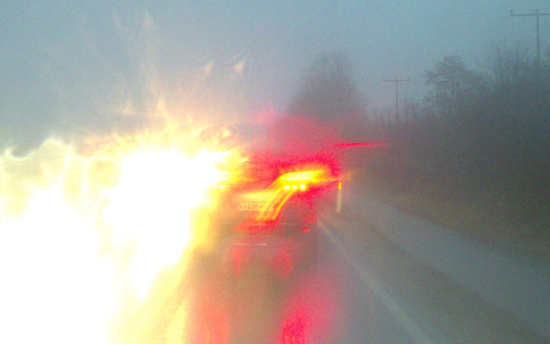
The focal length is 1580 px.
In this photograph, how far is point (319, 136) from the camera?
21.2 metres

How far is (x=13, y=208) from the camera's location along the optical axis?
82.4 feet

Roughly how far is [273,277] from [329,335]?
3.26 metres

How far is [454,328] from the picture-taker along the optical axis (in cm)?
1470

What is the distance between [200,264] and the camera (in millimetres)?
21081

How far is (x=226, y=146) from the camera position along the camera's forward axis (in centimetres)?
2111

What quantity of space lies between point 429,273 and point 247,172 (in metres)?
3.25

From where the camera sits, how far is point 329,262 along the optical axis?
21.1 meters

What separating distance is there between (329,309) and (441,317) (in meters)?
5.53

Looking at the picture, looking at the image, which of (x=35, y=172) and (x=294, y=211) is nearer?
(x=294, y=211)

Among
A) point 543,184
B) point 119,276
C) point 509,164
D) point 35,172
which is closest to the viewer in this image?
point 119,276

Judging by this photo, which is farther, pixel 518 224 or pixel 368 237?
pixel 518 224

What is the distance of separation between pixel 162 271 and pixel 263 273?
53.6 inches

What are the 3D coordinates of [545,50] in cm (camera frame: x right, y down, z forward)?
(1121, -498, 6530)

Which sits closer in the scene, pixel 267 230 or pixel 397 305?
pixel 397 305

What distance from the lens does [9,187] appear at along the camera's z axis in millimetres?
25057

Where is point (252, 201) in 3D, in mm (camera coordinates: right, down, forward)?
(-293, 387, 21071)

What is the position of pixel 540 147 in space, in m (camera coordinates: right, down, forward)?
(5.91, -0.54, 35.13)

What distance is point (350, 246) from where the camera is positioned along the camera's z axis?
2112cm

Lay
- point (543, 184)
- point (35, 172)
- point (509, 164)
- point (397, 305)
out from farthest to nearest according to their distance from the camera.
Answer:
point (509, 164) > point (543, 184) > point (35, 172) > point (397, 305)

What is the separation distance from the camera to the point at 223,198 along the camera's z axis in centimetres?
2115

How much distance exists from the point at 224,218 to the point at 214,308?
119cm

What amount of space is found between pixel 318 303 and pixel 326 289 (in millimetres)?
217
